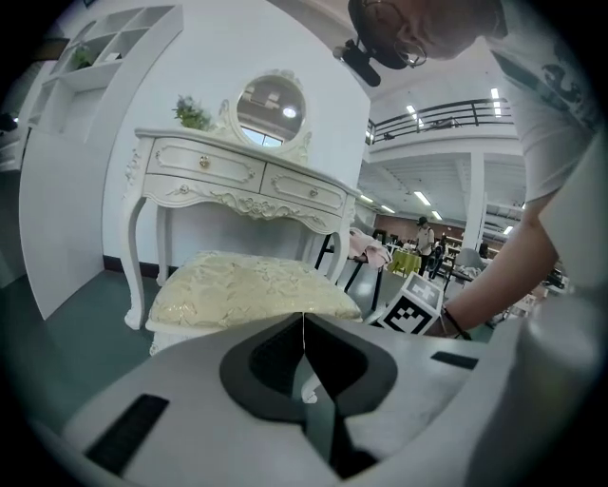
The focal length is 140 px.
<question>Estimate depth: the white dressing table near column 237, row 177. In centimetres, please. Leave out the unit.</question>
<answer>44</answer>
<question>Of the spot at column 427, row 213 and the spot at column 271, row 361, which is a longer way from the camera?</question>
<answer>spot at column 427, row 213</answer>
